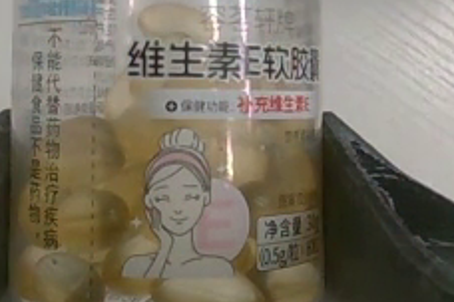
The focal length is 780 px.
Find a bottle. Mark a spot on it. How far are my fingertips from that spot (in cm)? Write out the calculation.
Where the fingertips would meet: pixel (174, 130), depth ≈ 14.9 cm
Bottle: pixel (166, 221), depth ≈ 10.5 cm
Ahead = object depth - fingertip depth = 10.5 - 14.9 = -4.4 cm
Right of the fingertips ≈ -0.1 cm
Down from the fingertips ≈ 0.7 cm
Straight-line distance = √(ahead² + right² + down²) = √((-4.4)² + (-0.1)² + 0.7²) = 4.5 cm
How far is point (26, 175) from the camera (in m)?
0.116
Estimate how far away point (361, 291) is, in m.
0.102
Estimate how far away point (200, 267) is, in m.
0.105
